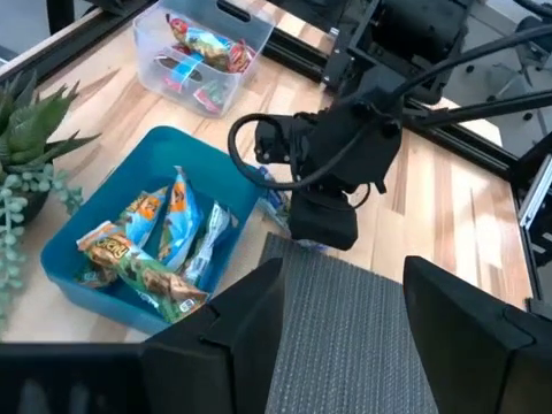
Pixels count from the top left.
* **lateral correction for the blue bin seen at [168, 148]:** left
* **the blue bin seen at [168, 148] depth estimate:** 15.7 in
